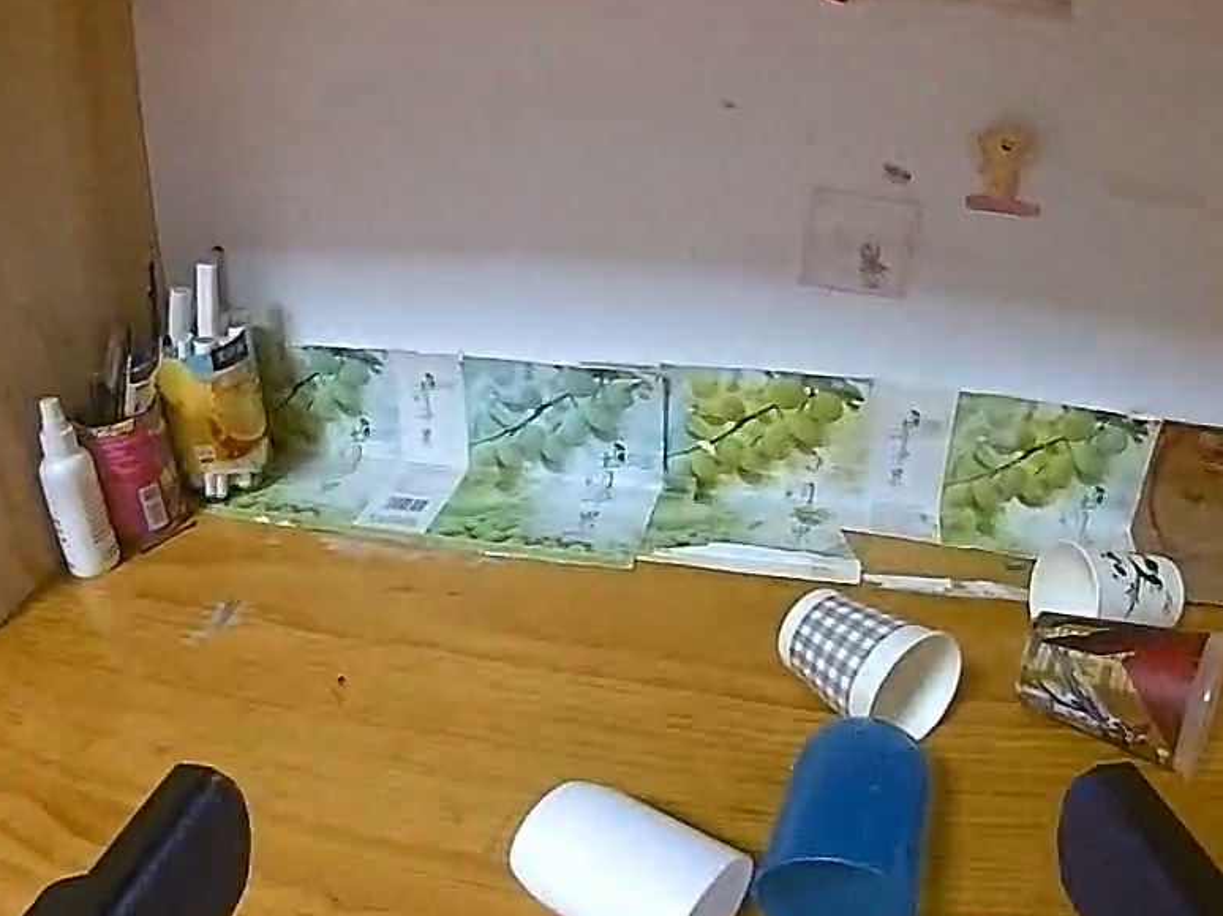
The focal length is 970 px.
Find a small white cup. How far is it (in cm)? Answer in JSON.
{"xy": [874, 667], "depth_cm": 47.2}
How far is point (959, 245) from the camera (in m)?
0.599
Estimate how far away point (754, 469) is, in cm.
71.0
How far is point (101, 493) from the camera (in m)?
0.621
